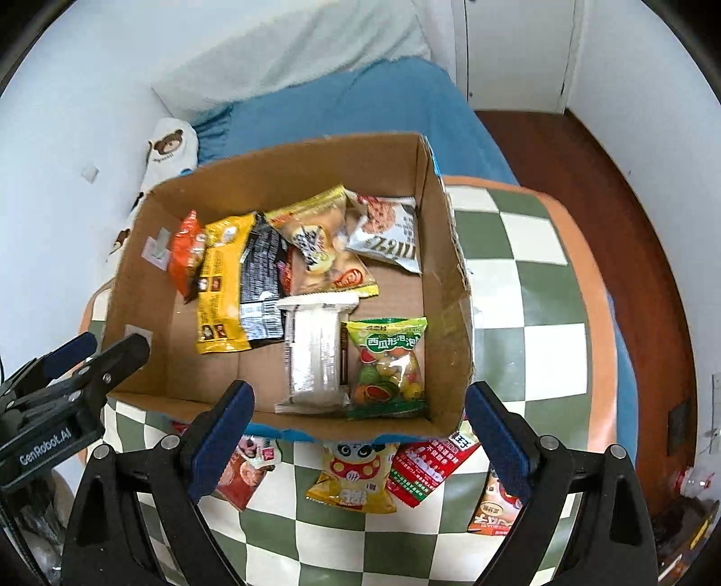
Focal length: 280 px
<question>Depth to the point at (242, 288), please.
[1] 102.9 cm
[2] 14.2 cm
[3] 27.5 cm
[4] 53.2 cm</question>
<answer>3</answer>
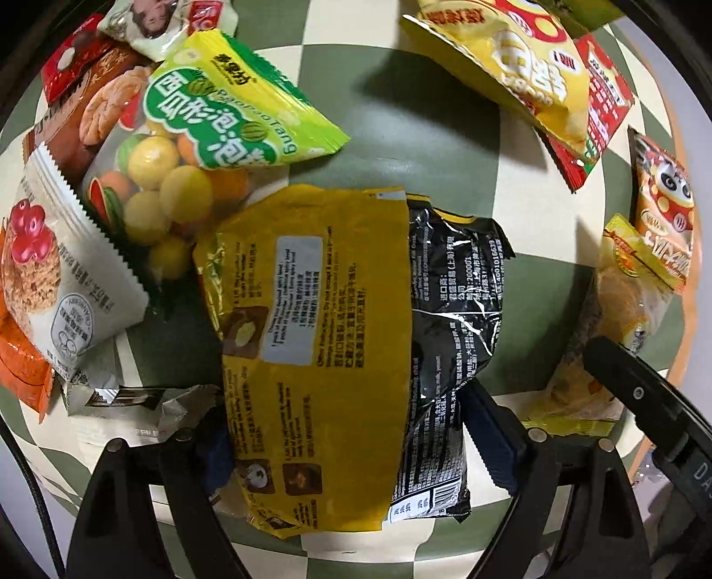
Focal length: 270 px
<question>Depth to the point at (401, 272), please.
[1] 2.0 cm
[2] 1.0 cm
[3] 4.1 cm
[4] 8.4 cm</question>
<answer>4</answer>
